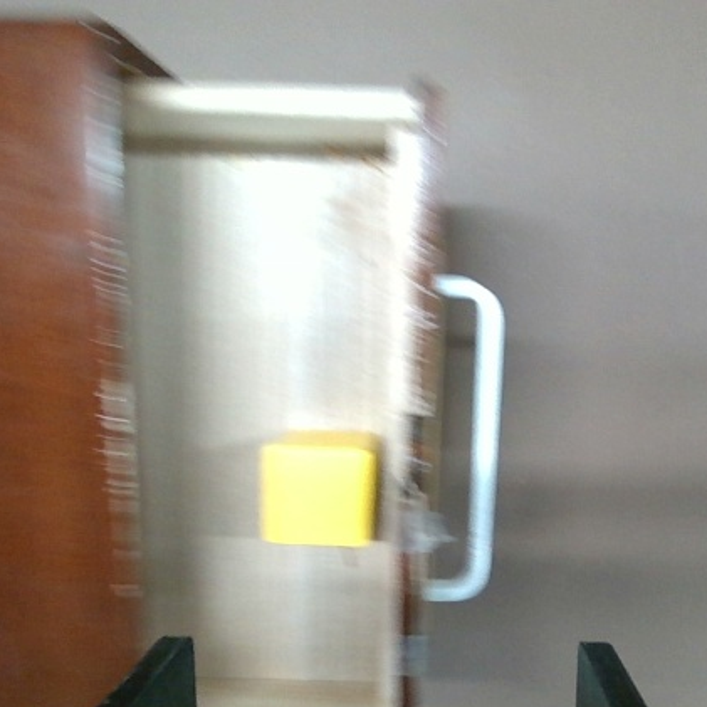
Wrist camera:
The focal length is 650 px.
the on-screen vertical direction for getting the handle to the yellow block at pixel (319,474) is down
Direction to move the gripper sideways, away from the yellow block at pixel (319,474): right.
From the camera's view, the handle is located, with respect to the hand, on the right.
